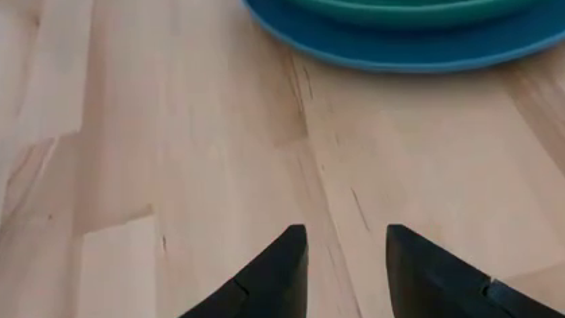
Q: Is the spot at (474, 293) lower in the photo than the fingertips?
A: Yes.
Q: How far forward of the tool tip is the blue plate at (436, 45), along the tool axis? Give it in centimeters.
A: 15.0 centimeters.
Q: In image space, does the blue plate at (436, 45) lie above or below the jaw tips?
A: Above.
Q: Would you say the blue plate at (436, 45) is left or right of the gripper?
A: Right.
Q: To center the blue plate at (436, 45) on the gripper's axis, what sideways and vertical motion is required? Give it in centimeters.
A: 5.7 centimeters to the right; 3.4 centimeters up.
